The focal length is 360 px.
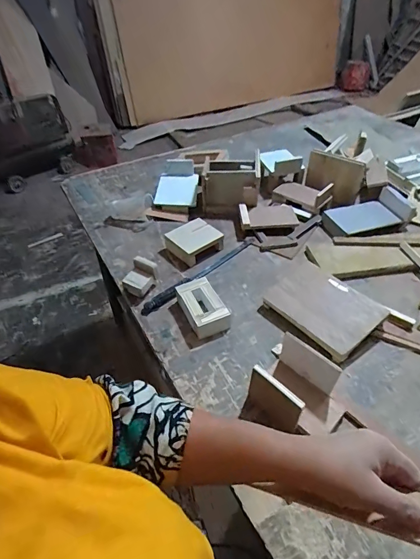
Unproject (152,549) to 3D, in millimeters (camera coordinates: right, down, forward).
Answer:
(-37, 177, 232)

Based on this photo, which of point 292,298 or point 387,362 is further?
point 292,298

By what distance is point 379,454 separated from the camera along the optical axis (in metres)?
0.31

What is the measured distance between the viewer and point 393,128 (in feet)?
4.49

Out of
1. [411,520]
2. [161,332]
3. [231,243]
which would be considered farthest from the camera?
[231,243]

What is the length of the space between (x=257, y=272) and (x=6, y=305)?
167.3 cm

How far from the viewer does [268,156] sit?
0.96 m

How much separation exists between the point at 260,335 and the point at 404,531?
1.206ft

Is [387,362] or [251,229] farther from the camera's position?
[251,229]

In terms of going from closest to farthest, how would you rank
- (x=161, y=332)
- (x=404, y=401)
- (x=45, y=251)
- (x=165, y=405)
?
(x=165, y=405), (x=404, y=401), (x=161, y=332), (x=45, y=251)

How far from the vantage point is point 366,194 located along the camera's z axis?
0.93 meters

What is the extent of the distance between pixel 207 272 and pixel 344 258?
289mm

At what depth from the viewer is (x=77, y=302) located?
193.3 centimetres

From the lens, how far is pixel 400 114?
1738 millimetres

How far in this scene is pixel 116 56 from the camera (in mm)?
2475

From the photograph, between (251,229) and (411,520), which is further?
(251,229)

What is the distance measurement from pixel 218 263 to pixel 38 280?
1.63 m

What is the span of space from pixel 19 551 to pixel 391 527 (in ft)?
0.95

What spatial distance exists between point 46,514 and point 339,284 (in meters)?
0.59

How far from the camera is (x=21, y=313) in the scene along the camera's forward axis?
187.3 centimetres

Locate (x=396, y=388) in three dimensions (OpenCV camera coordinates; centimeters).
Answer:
(29.3, 17.1, 56.0)

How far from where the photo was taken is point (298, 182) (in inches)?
39.03

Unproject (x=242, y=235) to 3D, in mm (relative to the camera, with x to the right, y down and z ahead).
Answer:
(75, -104, 834)
